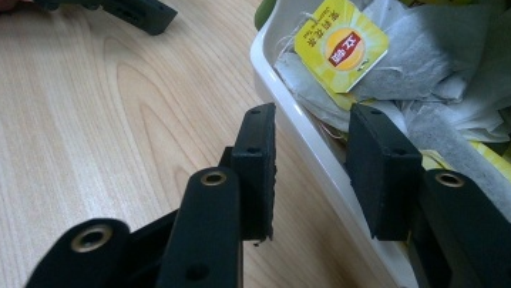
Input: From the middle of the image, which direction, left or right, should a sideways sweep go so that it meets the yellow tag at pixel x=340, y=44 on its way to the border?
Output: right
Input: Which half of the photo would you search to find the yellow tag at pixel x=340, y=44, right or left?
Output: right
